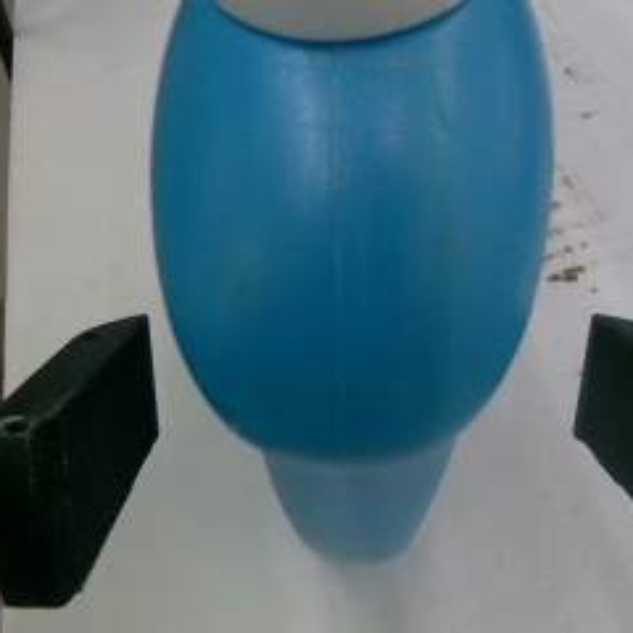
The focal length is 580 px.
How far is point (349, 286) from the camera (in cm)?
6.2
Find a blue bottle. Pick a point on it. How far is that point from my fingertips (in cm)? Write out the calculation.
Where the fingertips would meet: at (358, 349), depth ≈ 11.2 cm
Blue bottle: at (349, 159), depth ≈ 5.9 cm
Forward = object depth − fingertip depth = 5.9 − 11.2 = -5.3 cm
Right of the fingertips ≈ -0.5 cm
Down from the fingertips ≈ -2.3 cm
Total distance = √(forward² + right² + down²) = √((-5.3)² + (-0.5)² + (-2.3)²) = 5.8 cm
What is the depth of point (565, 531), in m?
0.191
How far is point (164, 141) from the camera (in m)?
0.069
